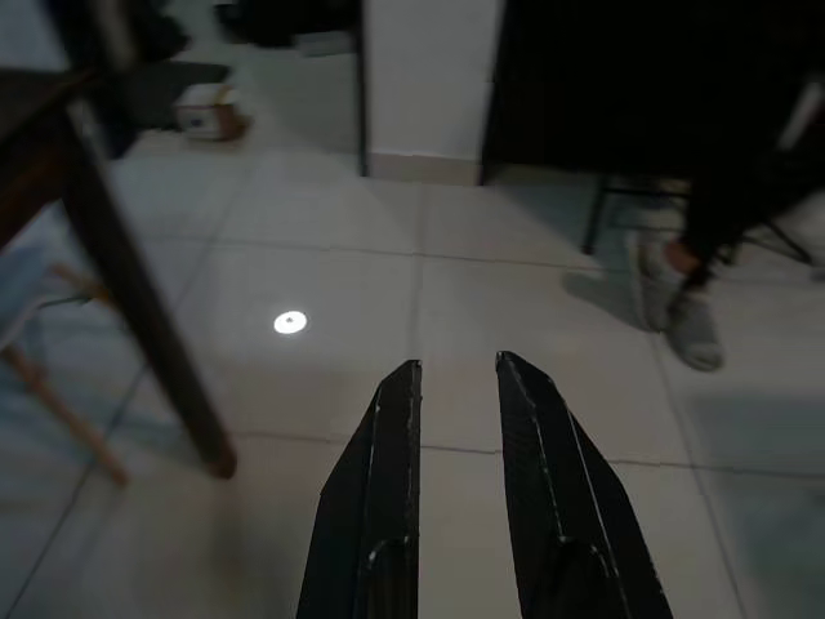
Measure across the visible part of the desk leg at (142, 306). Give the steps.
Real size ≈ 4.0 cm
Endpoints: (124, 316), (158, 299)
Apparent size = √((158 - 124)² + (316 - 299)²) = 38 px
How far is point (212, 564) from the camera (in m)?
0.790
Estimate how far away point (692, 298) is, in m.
1.087
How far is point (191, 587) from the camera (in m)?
0.774
